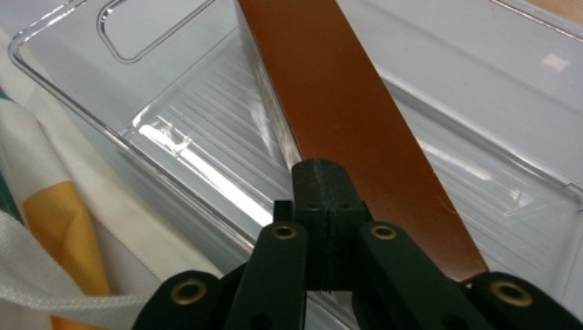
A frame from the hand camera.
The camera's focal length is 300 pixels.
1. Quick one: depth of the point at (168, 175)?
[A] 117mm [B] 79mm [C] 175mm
C
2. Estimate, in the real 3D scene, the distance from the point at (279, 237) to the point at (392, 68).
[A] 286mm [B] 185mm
B
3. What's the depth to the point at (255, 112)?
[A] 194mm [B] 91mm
A
